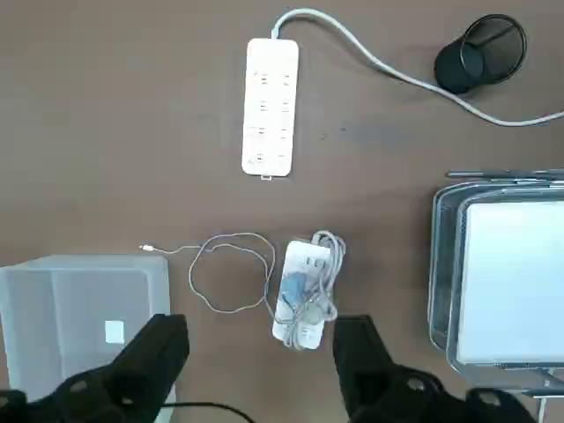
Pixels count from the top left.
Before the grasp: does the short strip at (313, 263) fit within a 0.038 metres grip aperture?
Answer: no
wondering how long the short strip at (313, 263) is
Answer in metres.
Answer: 0.211
